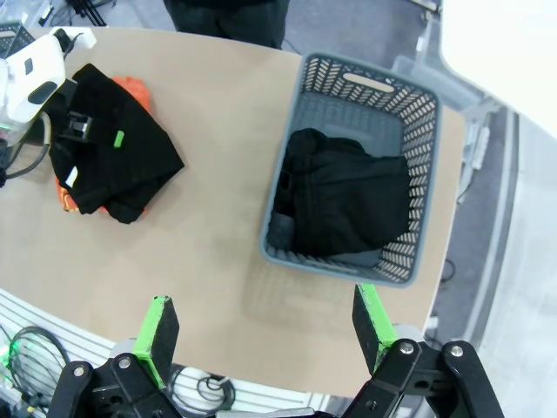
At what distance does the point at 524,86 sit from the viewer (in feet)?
1.893

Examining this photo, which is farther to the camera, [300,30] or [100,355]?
[300,30]

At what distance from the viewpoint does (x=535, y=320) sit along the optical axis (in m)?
1.069

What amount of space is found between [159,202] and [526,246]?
167.9cm

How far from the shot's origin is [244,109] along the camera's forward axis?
1.720 ft

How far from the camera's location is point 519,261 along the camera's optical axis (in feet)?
4.265

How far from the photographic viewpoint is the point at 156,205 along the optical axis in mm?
512

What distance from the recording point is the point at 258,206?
0.523 meters

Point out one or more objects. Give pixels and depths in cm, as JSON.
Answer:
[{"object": "crumpled black cloth garment", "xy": [348, 196], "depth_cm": 40.7}]

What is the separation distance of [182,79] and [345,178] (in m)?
0.348

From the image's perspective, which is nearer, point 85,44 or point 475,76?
point 85,44

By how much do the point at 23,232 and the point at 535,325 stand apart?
1.870 meters

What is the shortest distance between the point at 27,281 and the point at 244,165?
0.505 meters

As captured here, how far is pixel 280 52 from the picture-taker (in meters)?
0.530

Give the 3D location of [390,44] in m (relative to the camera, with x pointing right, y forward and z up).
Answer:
(0.610, 1.471, 0.935)

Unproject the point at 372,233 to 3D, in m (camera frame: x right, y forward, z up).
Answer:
(0.134, 0.434, -0.024)

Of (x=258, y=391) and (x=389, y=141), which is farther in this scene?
(x=258, y=391)

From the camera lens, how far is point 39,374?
2.012 feet
